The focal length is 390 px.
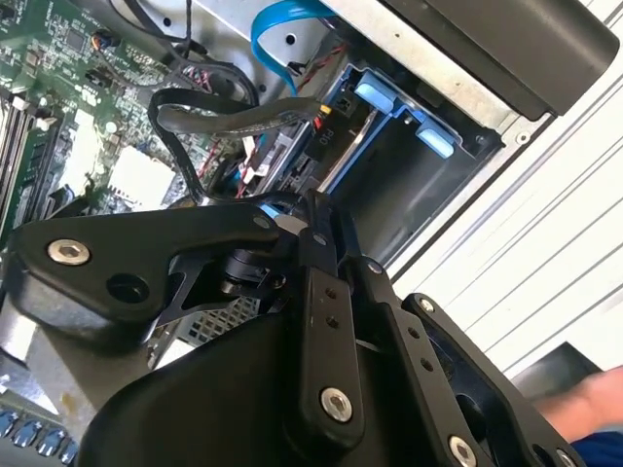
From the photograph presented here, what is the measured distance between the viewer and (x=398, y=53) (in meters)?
0.134

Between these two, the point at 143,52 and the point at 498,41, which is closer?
the point at 498,41

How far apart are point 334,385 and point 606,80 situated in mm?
331

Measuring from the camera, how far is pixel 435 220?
0.169m

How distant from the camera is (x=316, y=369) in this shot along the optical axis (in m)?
0.071

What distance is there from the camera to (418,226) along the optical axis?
0.596 feet

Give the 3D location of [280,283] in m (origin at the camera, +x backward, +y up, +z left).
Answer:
(-0.115, -0.015, 0.009)

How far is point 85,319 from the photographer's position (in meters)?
0.067

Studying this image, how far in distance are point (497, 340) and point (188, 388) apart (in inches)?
16.50

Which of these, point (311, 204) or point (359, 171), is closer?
point (311, 204)

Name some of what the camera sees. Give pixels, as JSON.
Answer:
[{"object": "black disk wire", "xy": [244, 117]}]

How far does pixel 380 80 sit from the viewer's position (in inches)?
6.04

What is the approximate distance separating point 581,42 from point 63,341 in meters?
0.173

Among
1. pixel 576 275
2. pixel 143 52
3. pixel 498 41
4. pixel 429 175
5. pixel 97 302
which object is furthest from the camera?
pixel 576 275

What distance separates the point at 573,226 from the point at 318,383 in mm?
356

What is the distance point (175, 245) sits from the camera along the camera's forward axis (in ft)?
0.288

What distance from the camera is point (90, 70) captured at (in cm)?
28.9

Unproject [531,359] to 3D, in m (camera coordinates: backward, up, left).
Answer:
(-0.422, -0.141, -0.244)
